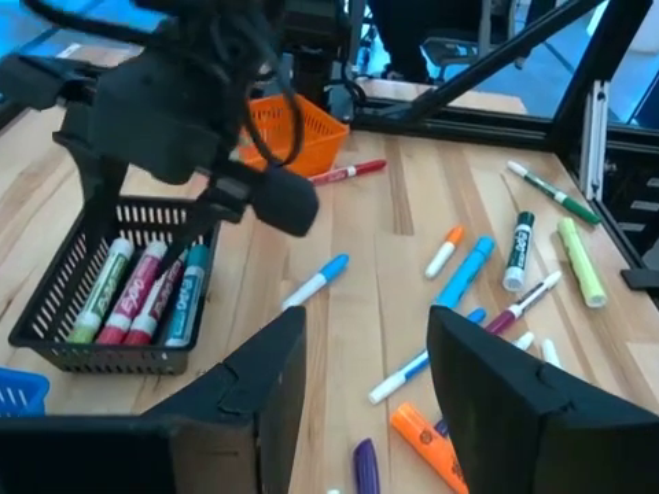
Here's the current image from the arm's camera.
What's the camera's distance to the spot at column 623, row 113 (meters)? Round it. ~2.75 meters.
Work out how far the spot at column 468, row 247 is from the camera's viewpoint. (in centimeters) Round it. ~46 centimeters.
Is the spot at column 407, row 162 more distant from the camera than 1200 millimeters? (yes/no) No.
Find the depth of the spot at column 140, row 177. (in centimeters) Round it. ~49 centimeters.
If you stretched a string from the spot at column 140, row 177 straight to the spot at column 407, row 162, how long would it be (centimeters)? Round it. ~32 centimeters.
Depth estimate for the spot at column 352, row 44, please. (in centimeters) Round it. ~56 centimeters.
